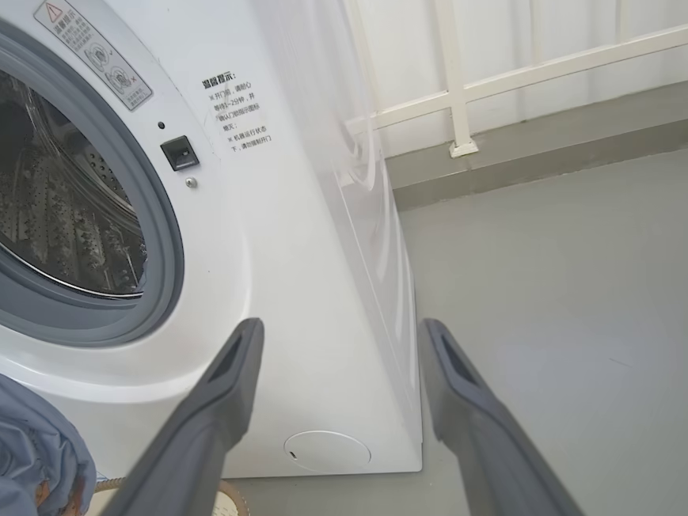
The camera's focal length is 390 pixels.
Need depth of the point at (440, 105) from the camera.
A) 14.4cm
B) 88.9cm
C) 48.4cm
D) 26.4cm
B
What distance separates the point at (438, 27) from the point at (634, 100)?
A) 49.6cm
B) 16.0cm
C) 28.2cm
A
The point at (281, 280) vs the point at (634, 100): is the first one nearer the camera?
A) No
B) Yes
B
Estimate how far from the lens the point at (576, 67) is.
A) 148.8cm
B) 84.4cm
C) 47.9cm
B
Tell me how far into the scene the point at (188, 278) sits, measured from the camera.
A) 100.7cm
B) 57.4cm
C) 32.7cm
C
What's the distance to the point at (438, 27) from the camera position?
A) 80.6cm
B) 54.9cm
A
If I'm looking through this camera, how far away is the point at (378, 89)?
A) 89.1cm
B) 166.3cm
A
